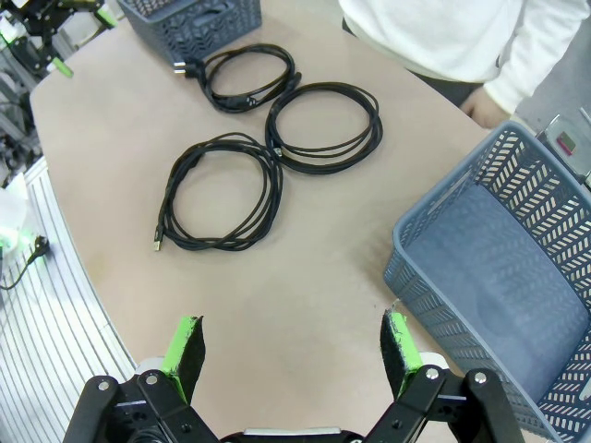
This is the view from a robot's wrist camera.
### Which sits further from the lens, the spot at (303, 407) or the spot at (122, 65)? Answer in a sentence.
Given the spot at (122, 65) and the spot at (303, 407), the farther one from the lens is the spot at (122, 65).

### Please tell me the depth of the chunky plug at pixel (249, 74) as seen from the camera. Answer in a sentence.
The photo places the chunky plug at pixel (249, 74) at a depth of 52.5cm.

### What's the depth to the small silver connector at pixel (277, 151)? Answer in a sentence.
The distance from the camera to the small silver connector at pixel (277, 151) comes out to 44.9cm.

### Would you say the spot at (557, 191) sits under 20cm away from the camera? Reply YES or NO.
NO

### How far does the spot at (510, 305) lie from the point of view of this shot? Answer in a sentence.
The camera is separated from the spot at (510, 305) by 35.2cm.

### how far apart the chunky plug at pixel (249, 74) and the small silver connector at pixel (277, 151)
Answer in a sentence.
A string stretched from the chunky plug at pixel (249, 74) to the small silver connector at pixel (277, 151) would measure 18.4cm.

